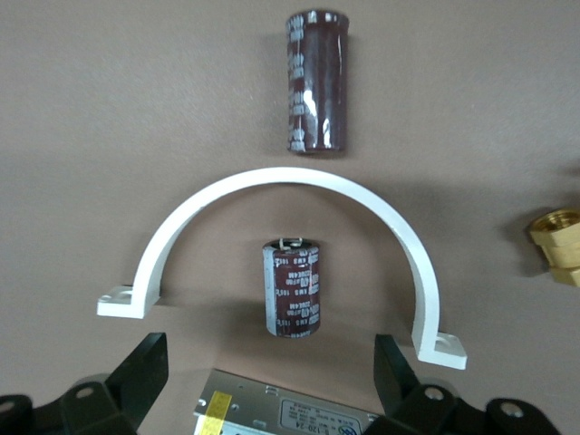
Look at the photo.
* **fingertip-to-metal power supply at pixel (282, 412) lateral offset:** right: 0.4 centimetres
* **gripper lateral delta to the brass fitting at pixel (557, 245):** right: 14.3 centimetres
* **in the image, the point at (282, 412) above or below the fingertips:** below
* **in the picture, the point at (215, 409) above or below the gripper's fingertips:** below
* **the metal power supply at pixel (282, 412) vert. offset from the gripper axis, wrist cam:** down: 4.9 centimetres
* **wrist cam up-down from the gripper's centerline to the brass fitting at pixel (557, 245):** up: 4.9 centimetres
